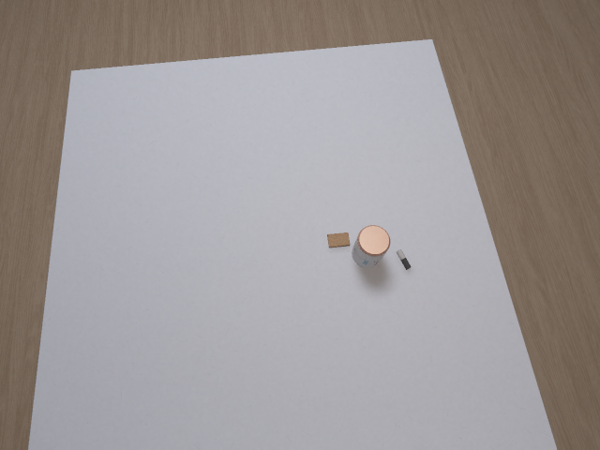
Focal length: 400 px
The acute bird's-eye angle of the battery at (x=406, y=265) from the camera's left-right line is 65 degrees.
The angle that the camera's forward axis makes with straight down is 21 degrees.
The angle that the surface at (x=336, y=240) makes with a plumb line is 89 degrees.
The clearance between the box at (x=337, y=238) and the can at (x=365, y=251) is 8 mm.
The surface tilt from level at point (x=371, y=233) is 0 degrees.
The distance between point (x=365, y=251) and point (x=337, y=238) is 128 mm.
